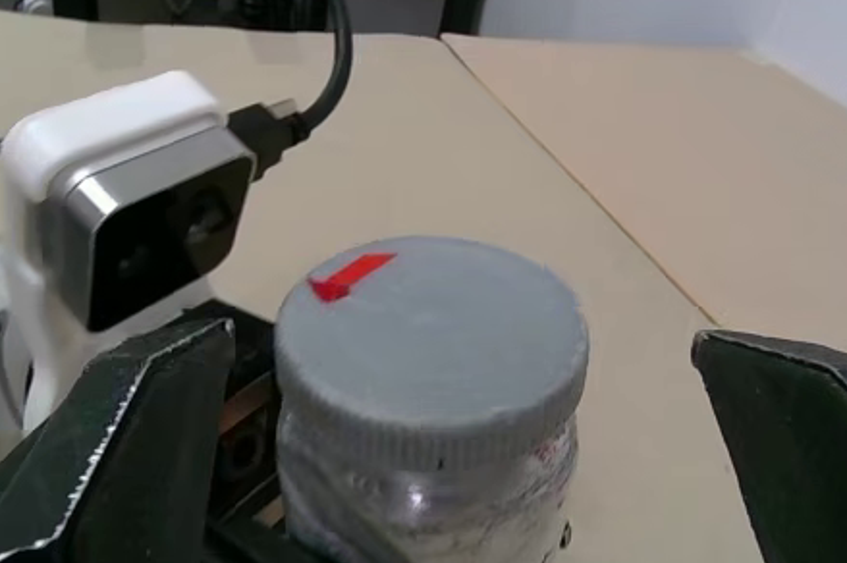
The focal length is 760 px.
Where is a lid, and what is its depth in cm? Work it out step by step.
Location: (431, 340)
Edge pixels: (276, 353), (587, 353)
Size in pixels = 587 - 276 = 311 px
Physical size ≈ 4.6 cm
Depth = focal length · physical size / size in pixels = 760 · 4.6 / 311 = 11.2 cm
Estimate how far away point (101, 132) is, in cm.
14.7
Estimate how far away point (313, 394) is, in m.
0.11
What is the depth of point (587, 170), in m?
0.55
